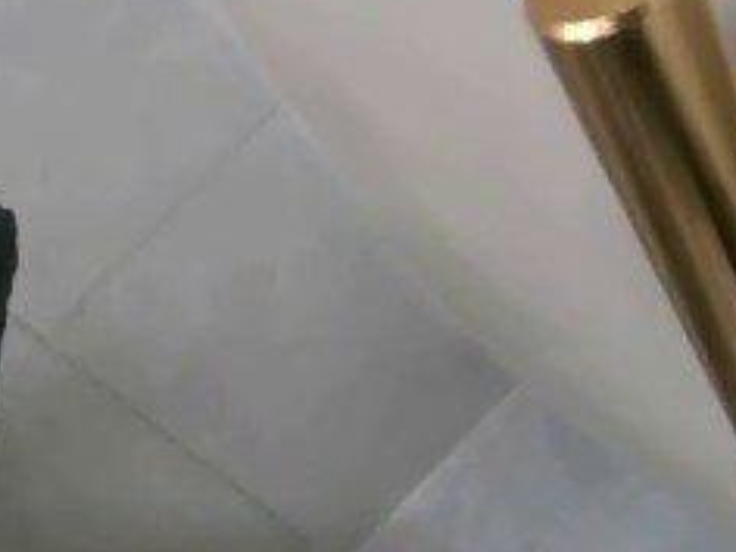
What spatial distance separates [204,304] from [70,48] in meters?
0.192

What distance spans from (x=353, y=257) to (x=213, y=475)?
7.40 inches

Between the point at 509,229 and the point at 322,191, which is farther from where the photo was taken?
the point at 322,191

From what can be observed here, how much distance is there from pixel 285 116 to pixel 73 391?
218 millimetres

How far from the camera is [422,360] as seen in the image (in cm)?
78.3

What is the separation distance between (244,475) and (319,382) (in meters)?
0.089

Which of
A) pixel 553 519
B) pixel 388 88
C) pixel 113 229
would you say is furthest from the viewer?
pixel 553 519

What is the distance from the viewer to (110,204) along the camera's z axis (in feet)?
1.930

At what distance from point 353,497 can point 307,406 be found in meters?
0.113

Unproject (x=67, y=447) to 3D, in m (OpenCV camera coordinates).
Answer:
(-0.195, 0.111, 0.654)

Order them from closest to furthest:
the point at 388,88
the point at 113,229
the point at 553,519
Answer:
1. the point at 388,88
2. the point at 113,229
3. the point at 553,519

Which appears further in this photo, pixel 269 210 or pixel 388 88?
pixel 269 210

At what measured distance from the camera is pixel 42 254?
1.904 feet

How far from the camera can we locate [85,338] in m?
0.623

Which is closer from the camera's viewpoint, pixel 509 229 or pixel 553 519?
pixel 509 229

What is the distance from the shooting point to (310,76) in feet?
1.742

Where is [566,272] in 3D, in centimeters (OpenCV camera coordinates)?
(8.3, -0.1, 43.5)

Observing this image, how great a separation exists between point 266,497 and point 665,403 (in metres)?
0.372

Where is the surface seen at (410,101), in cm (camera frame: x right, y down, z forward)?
(1.7, -7.2, 41.9)

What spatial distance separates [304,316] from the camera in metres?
0.703

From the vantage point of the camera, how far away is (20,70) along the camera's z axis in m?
0.526

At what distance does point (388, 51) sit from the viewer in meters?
0.383

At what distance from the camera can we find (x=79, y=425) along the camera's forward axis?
2.132ft
